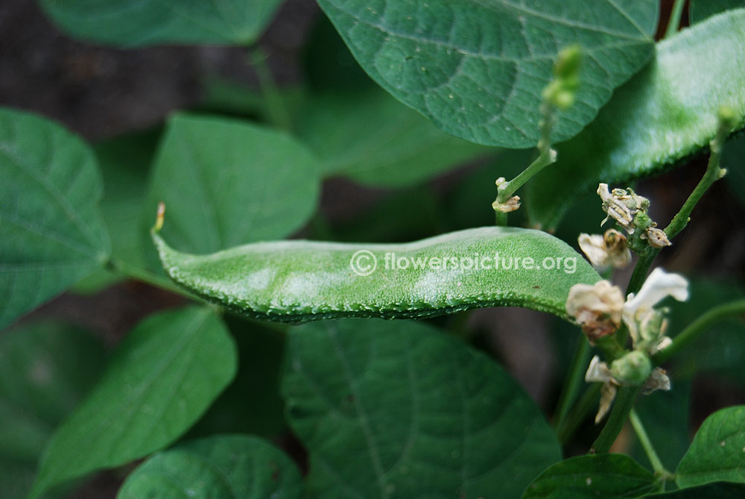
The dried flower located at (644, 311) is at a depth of 17.5 cm.
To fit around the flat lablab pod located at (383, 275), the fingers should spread 1.5 cm.
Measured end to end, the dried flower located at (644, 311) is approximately 1.5 cm.
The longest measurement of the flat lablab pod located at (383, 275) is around 9.1 cm.
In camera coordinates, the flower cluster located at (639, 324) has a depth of 17.5 cm.
